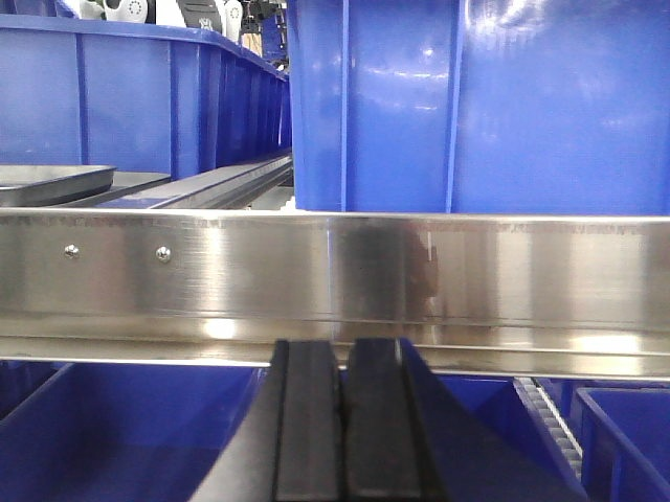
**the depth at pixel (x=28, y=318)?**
Its depth is about 13.1 in.

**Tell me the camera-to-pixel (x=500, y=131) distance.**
About 12.1 in from the camera.

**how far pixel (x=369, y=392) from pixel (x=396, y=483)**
Best guess: 0.9 in.

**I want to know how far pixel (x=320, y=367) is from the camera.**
About 4.0 in.

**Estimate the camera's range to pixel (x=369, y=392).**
About 3.7 in.

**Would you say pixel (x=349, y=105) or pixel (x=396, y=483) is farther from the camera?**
pixel (x=349, y=105)

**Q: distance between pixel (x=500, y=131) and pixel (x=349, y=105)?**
3.6 in or so.

